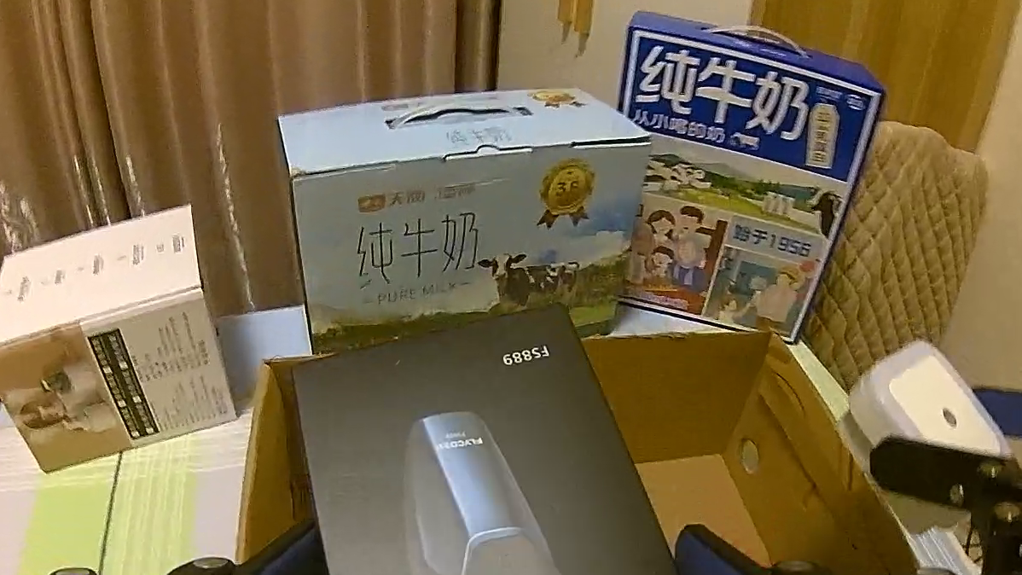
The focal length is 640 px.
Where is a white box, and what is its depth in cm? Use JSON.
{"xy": [101, 357], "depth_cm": 38.2}
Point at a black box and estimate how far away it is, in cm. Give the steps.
Pixel: (499, 558)
Opposite edges: (328, 565), (644, 491)
Apparent span = √((644 - 328)² + (565 - 491)²) = 325 px
True span ≈ 7.2 cm
Depth = focal length × true span / apparent span = 640 × 7.2 / 325 = 14.2 cm
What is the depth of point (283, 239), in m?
1.402
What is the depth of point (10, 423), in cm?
44.3
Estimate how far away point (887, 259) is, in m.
0.704
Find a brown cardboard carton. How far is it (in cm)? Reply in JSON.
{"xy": [735, 446], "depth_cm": 46.3}
